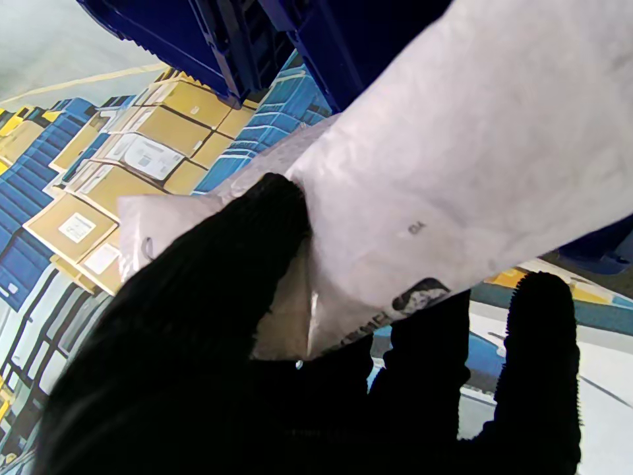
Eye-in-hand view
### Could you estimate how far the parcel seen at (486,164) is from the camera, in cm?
7.5 cm

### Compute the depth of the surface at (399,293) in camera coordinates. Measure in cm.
9.3 cm

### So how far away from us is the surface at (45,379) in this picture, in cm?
33.4 cm

